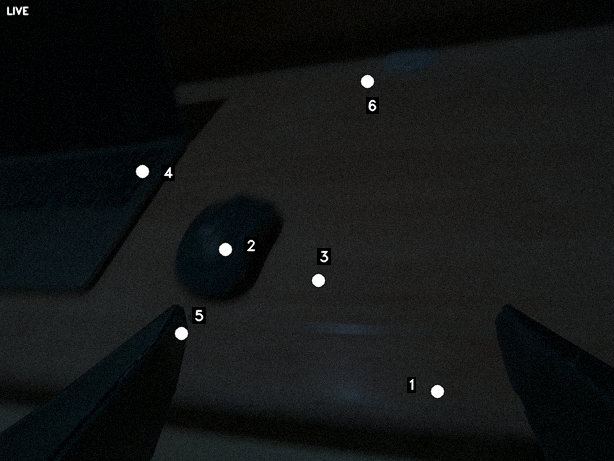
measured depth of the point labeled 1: 0.203 metres
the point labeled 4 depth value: 0.406 metres
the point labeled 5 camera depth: 0.098 metres
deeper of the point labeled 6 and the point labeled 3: the point labeled 6
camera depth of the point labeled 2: 0.256 metres
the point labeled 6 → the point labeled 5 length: 0.473 metres
